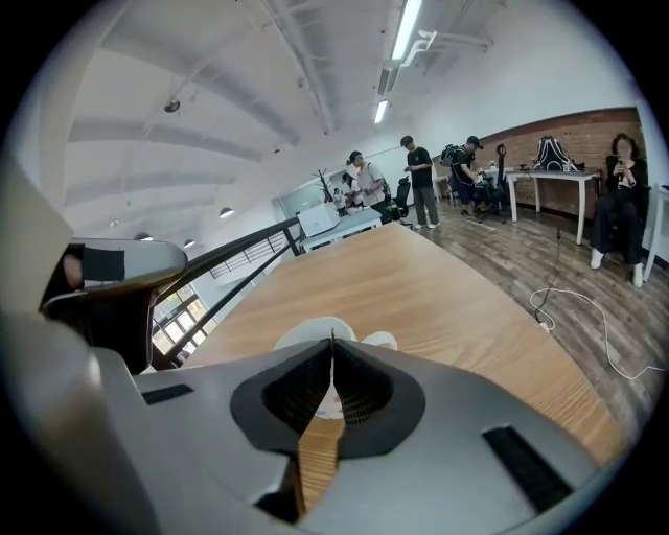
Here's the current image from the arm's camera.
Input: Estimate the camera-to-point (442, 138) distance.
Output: Estimated at 3.03 m.
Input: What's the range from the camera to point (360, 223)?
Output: 1.42 m or so.
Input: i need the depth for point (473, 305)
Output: Point (473, 305) sits about 0.22 m away.
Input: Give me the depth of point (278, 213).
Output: Around 5.81 m.
